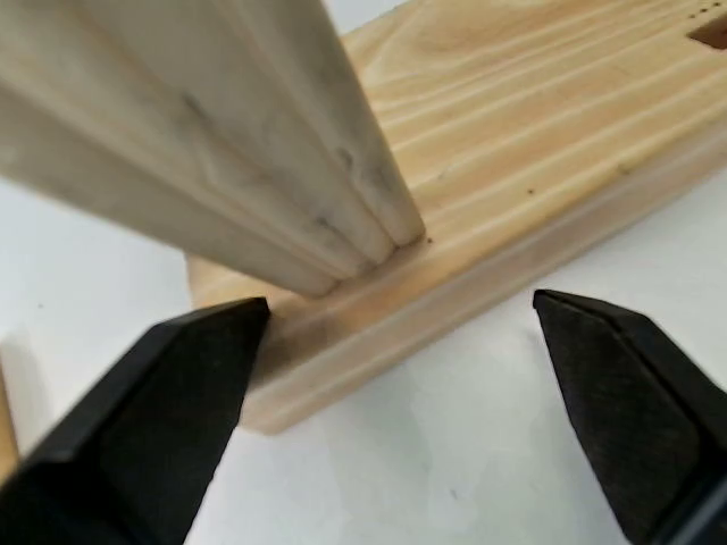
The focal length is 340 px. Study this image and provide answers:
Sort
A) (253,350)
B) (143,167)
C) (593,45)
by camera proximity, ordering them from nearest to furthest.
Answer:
(143,167)
(253,350)
(593,45)

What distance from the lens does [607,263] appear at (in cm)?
12.0

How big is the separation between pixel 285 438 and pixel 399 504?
0.136 feet

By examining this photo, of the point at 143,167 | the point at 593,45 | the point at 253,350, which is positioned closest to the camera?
the point at 143,167

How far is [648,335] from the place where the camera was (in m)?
0.06

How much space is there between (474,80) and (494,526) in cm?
14.4

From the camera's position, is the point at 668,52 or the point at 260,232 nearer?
the point at 260,232

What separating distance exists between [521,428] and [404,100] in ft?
0.39

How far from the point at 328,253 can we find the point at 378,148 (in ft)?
0.09

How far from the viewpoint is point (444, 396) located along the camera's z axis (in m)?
0.11

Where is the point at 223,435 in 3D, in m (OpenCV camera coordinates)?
(-0.035, 0.032, 0.076)

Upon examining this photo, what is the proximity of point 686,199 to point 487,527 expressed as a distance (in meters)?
0.13

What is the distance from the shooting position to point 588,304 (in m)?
0.08

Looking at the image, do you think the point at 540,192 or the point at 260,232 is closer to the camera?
the point at 260,232

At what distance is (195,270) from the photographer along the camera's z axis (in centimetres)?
11.5

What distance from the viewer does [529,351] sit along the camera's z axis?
0.364 feet

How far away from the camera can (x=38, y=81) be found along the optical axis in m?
0.04

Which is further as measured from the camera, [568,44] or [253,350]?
[568,44]

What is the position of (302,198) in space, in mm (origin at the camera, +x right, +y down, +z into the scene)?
(-15, -18, 67)

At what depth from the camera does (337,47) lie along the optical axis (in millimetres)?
51

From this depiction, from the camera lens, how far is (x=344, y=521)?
9.8cm

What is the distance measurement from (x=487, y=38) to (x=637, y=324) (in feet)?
0.42

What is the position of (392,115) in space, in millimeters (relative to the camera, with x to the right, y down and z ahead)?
(4, -63, 125)
